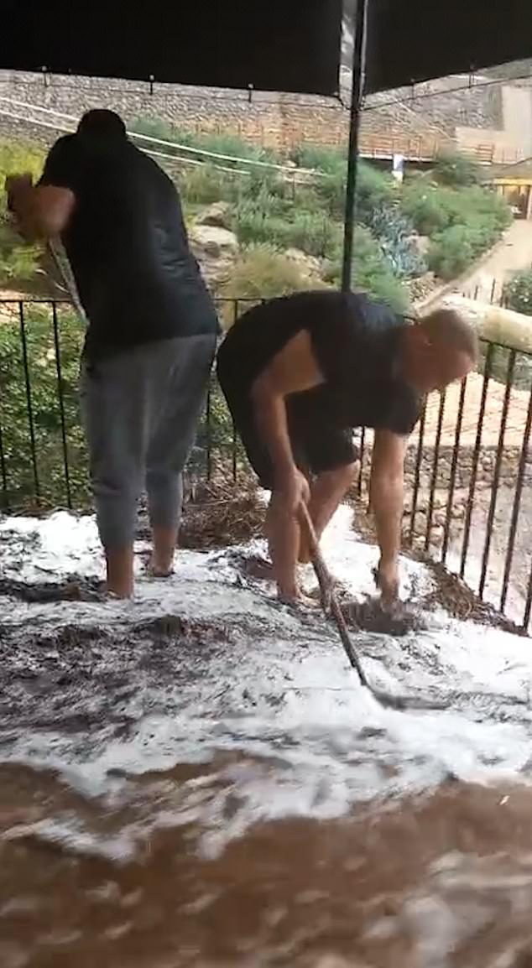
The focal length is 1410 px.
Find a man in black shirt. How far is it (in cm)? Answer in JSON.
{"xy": [127, 327], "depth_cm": 478.0}
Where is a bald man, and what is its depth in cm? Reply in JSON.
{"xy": [329, 399], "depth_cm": 476.1}
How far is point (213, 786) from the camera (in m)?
4.33
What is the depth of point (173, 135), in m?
4.78
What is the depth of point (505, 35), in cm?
431.2
